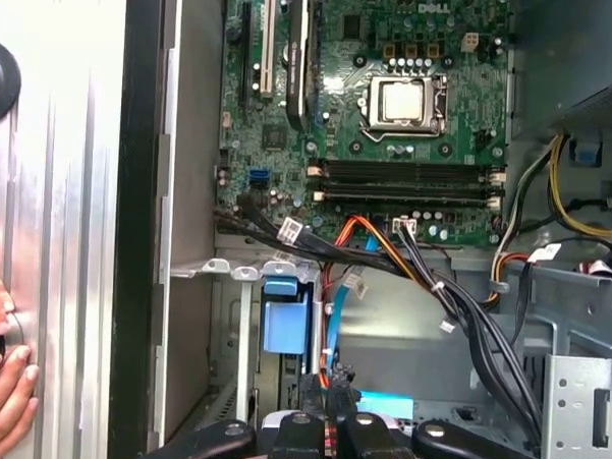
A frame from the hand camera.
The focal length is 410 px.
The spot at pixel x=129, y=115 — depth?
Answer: 0.198 meters.
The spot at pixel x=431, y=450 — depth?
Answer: 0.104 meters.
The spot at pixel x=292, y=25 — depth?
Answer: 0.284 meters.
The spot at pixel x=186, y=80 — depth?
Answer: 0.270 meters.
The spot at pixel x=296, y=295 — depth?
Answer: 0.216 meters.
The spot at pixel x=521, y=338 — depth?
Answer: 0.276 meters.
